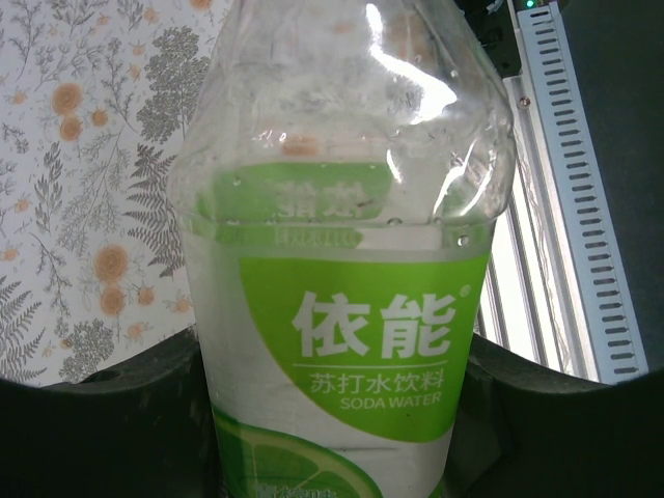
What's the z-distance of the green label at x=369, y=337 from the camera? ~2.5 inches
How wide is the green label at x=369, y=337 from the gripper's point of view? ~1.4 inches
